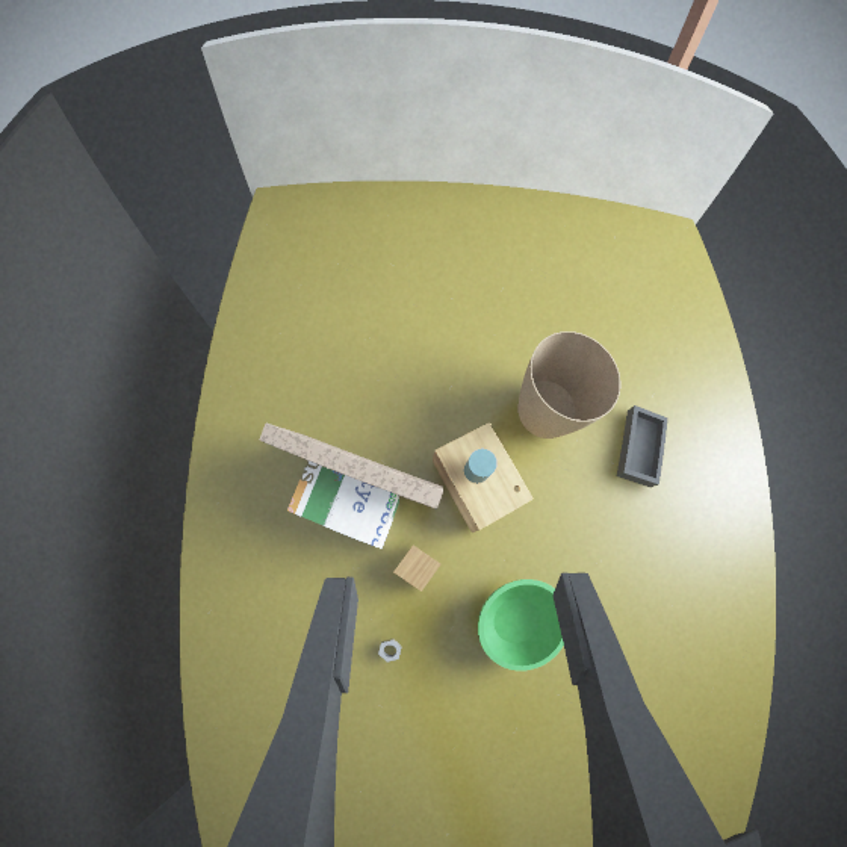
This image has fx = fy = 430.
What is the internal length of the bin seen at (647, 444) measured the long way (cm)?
6.8 cm.
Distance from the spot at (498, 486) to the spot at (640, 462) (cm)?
17.8 cm.
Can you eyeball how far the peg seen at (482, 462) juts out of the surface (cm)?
3.3 cm.
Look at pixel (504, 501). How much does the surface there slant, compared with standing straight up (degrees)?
90°.
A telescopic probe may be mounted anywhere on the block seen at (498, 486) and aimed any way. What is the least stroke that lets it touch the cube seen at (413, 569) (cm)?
4.4 cm.
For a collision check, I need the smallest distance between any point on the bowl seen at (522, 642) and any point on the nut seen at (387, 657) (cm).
7.2 cm.
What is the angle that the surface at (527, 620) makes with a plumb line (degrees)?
90°.
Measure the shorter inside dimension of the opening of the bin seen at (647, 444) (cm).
3.5 cm.
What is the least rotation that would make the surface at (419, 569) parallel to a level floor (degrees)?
0°.
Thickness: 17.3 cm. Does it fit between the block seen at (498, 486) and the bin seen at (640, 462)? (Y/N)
N.
